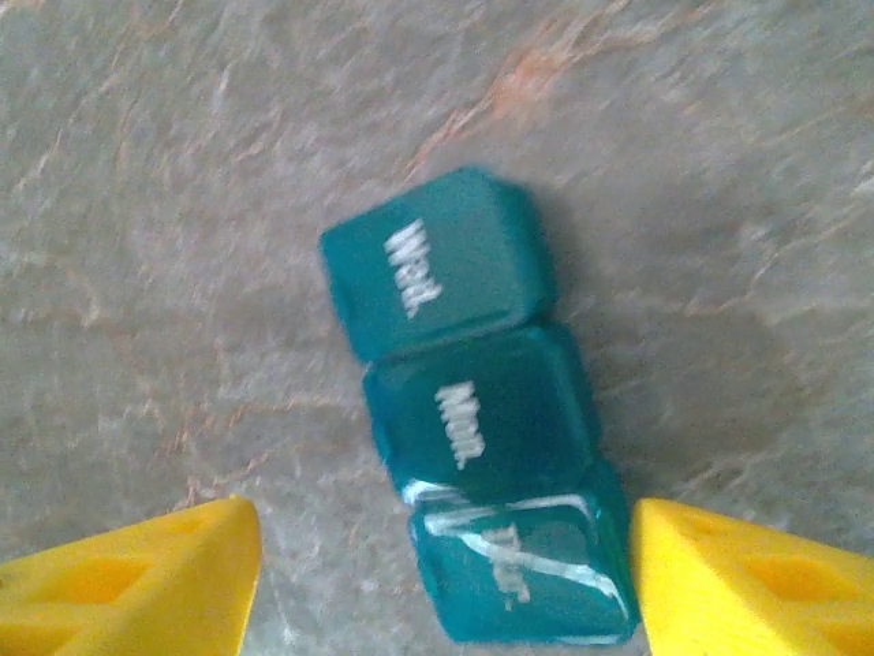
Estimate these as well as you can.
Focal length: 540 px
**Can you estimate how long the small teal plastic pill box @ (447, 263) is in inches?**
approx. 1.6 inches

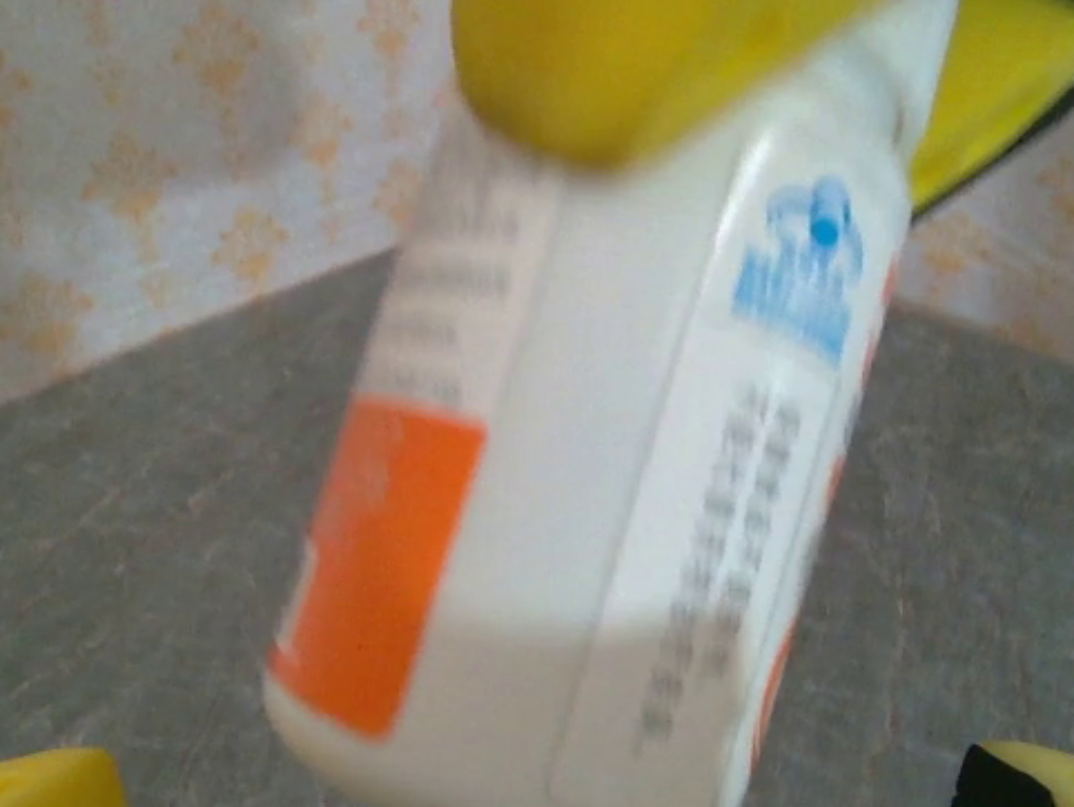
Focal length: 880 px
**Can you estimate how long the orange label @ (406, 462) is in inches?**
approx. 0.9 inches

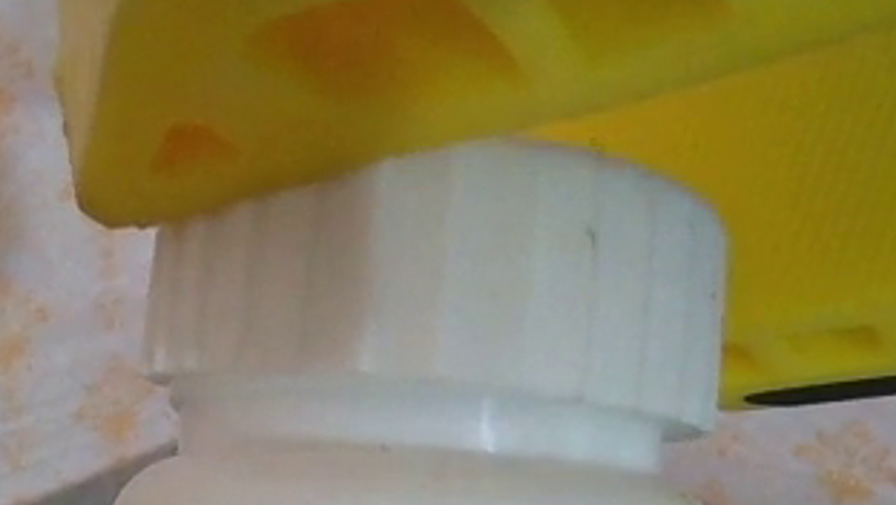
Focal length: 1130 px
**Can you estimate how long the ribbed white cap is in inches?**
approx. 1.5 inches

